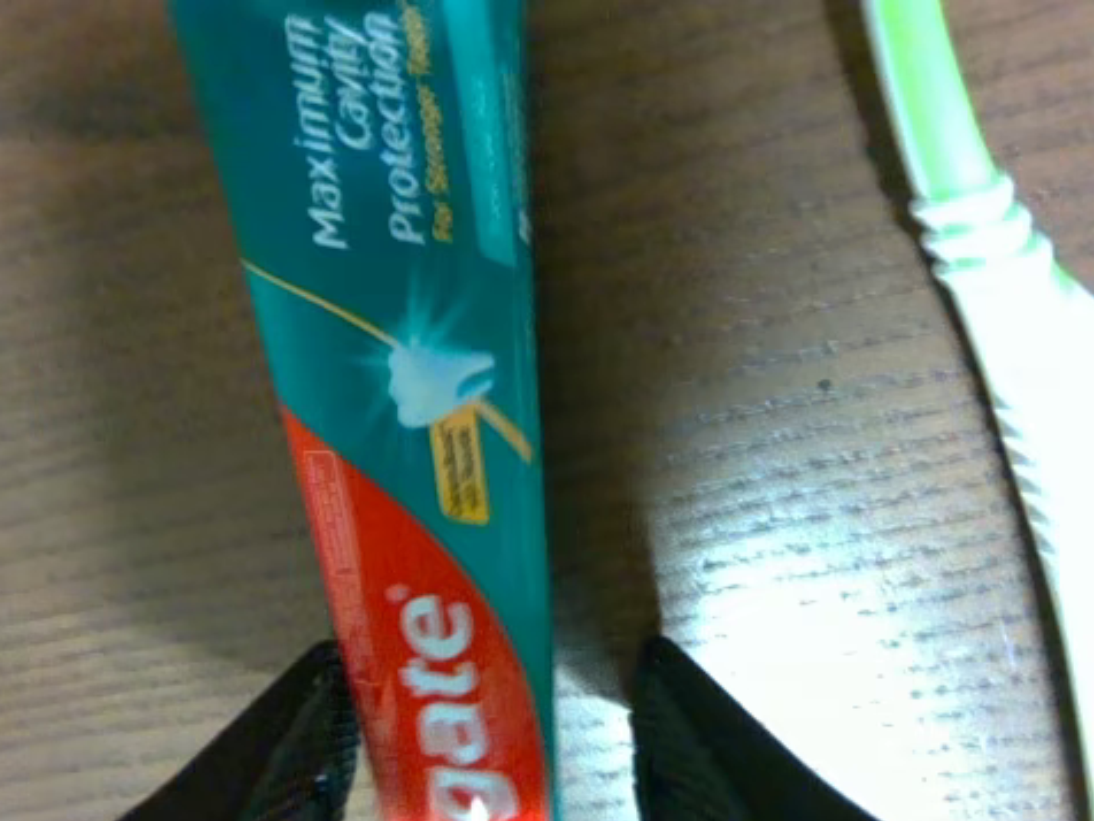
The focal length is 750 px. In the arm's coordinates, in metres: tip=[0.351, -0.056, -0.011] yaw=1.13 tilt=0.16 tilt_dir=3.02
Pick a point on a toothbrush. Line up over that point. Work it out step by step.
Toothbrush: at (1039, 325)
Where the gripper would land: (469, 679)
Offset right in the picture ≈ 0.057 m
Offset up in the picture ≈ 0.048 m
Picture right, in the arm's axes = (cos(yaw), sin(yaw)) = (cos(1.13), sin(1.13)) = (0.427, 0.904)
Picture up, in the arm's axes = (-sin(yaw), cos(yaw)) = (-0.904, 0.427)
Move = offset right × picture right + offset up × picture up = 0.057 × (0.427, 0.904) + 0.048 × (-0.904, 0.427) = (-0.019, 0.072) m
Target = tip + move = (0.351, -0.056) + (-0.019, 0.072) = (0.332, 0.016) m
Length of the move = √((-0.019)² + 0.072²) = 0.074 m
Lined up before the move (within 0.02 m)? 0.074 ≥ 0.02, so no
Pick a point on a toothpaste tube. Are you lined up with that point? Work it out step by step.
Toothpaste tube: at (361, 90)
Where the gripper would land: (469, 679)
Offset right in the picture ≈ -0.008 m
Offset up in the picture ≈ 0.068 m
Picture right, in the arm's axes = (cos(yaw), sin(yaw)) = (cos(1.13), sin(1.13)) = (0.427, 0.904)
Picture up, in the arm's axes = (-sin(yaw), cos(yaw)) = (-0.904, 0.427)
Move = offset right × picture right + offset up × picture up = -0.008 × (0.427, 0.904) + 0.068 × (-0.904, 0.427) = (-0.065, 0.022) m
Target = tip + move = (0.351, -0.056) + (-0.065, 0.022) = (0.286, -0.034) m
Length of the move = √((-0.065)² + 0.022²) = 0.069 m
Lined up (within 0.02 m)? 0.069 ≥ 0.02, so no
